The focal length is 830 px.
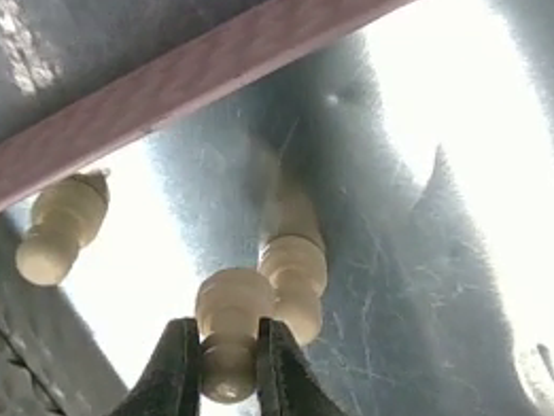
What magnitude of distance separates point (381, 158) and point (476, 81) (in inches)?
1.01

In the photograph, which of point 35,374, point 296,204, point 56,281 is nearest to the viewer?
point 56,281

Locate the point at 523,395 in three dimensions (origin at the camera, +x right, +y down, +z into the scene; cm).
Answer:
(6.2, 4.7, 21.0)

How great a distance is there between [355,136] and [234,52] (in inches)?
1.80

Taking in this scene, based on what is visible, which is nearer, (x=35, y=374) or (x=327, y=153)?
(x=327, y=153)

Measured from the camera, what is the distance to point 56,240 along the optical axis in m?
0.166

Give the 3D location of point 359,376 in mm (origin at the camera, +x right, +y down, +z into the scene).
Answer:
(21, 43, 209)

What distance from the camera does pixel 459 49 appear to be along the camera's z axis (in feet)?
0.567

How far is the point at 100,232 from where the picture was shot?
7.65 inches

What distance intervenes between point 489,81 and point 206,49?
6.0cm

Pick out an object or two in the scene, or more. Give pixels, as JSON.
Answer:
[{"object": "clear pink-rimmed tray", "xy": [266, 35]}]

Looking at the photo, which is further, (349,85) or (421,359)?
(421,359)

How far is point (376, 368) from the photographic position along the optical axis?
0.684 ft

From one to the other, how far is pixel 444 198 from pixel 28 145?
91mm

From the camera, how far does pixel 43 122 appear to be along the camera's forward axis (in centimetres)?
18.1

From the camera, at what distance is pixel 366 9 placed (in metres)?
0.126

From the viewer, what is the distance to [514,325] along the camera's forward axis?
0.201 m

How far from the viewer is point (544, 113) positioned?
7.01 inches
